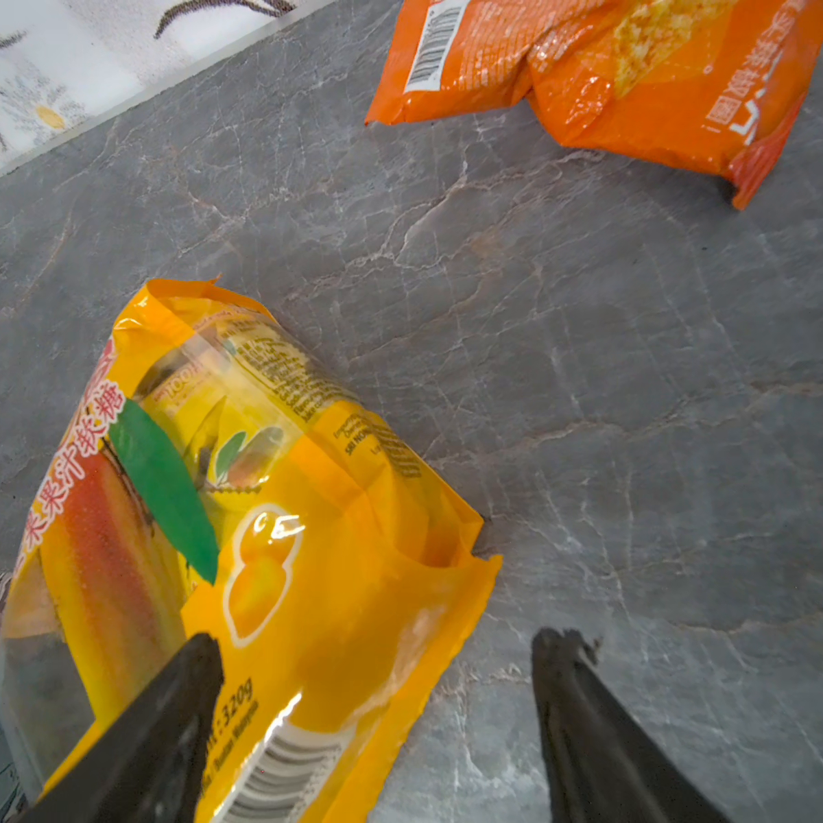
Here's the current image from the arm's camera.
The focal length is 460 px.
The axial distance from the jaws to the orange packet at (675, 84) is 9.5 centimetres.
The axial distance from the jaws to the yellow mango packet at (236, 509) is 4.0 centimetres.
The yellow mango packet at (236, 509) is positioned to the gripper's left.
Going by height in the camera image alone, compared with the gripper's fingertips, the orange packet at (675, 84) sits higher.
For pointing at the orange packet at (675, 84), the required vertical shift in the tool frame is up.
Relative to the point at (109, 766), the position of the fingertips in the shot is higher.
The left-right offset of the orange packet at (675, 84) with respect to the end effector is 8.8 centimetres to the right.
